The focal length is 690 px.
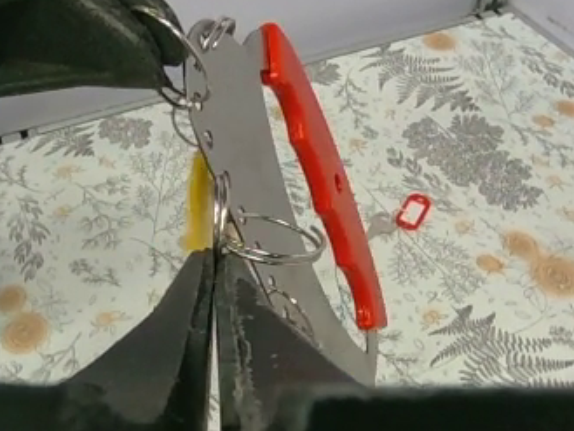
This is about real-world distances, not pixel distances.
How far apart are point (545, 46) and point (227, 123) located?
791mm

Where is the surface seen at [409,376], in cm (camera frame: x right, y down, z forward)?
(9.1, 12.1, 53.3)

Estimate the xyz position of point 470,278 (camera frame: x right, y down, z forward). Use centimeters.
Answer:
(15.4, 5.3, 59.9)

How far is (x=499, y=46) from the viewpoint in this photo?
2.778 ft

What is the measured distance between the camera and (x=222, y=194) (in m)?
0.146

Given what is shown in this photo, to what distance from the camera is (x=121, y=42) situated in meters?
0.133

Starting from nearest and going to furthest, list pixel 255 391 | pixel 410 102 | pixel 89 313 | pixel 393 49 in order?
1. pixel 255 391
2. pixel 89 313
3. pixel 410 102
4. pixel 393 49

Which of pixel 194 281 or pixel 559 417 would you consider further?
pixel 194 281

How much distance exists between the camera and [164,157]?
0.698 m

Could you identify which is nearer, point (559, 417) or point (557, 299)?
point (559, 417)

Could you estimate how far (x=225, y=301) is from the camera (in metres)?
0.116

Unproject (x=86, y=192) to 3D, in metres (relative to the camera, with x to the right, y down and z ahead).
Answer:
(-0.199, -0.022, 0.661)

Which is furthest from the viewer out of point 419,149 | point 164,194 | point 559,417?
point 419,149

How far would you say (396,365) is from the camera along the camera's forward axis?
54.0cm

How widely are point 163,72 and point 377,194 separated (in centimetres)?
54.3

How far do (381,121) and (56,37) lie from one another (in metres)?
0.617

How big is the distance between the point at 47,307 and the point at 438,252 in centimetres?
34.1

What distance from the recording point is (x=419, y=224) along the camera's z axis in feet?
2.101

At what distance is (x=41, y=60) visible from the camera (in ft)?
0.527

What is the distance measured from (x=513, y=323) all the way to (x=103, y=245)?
355mm

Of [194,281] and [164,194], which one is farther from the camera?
[164,194]

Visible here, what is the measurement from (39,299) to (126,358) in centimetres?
52.2

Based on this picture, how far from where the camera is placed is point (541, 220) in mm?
648
